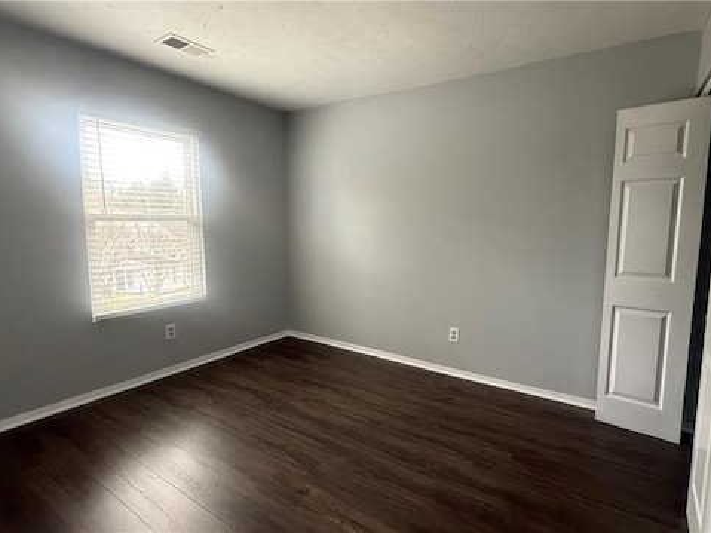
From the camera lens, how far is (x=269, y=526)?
1.70m

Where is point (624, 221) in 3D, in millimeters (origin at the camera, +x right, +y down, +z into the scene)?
(1700, -282, 2259)

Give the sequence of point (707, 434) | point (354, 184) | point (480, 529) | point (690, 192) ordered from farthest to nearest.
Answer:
point (354, 184) > point (690, 192) > point (480, 529) > point (707, 434)

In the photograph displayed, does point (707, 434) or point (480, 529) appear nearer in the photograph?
point (707, 434)

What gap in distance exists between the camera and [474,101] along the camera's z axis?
9.76ft

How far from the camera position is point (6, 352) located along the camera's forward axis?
2520 millimetres

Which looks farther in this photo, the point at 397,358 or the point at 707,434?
the point at 397,358

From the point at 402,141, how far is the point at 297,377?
230 cm

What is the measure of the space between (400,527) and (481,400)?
4.59 ft

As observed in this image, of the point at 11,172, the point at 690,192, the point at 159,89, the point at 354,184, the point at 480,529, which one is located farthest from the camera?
the point at 354,184

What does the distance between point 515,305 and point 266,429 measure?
2057 mm

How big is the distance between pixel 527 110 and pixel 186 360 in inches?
140

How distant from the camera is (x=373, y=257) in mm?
3722

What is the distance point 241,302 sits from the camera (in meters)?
3.93

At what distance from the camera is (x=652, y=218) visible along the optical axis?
7.10 feet

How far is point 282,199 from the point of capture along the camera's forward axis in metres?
4.27

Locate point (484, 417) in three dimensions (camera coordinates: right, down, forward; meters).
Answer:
(0.91, 1.05, 2.55)

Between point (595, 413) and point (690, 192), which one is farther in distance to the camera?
point (595, 413)

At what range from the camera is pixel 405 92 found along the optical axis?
3.33 metres

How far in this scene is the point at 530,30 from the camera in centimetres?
224

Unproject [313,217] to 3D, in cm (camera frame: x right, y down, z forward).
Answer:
(-44, -54, 412)

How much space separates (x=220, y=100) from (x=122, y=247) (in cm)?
160

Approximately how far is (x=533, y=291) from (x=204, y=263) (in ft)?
9.50
